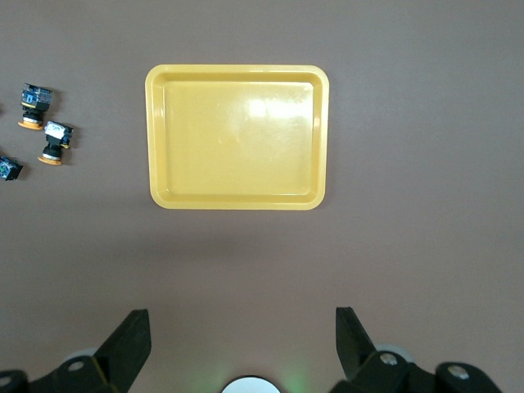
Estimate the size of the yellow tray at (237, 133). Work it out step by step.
Actual size ≈ 33.0 cm
Edge pixels: (148, 137), (326, 137)
Apparent size = 326 - 148 = 178 px
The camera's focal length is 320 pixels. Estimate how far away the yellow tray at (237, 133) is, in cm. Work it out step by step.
Distance from the camera = focal length × actual size / apparent size = 320 × 33.0 / 178 = 59.3 cm
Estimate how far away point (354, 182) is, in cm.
62.2
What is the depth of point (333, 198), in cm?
62.8
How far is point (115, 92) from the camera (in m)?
0.601
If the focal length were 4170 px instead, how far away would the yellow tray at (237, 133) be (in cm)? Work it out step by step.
Distance from the camera = focal length × actual size / apparent size = 4170 × 33.0 / 178 = 773.1 cm
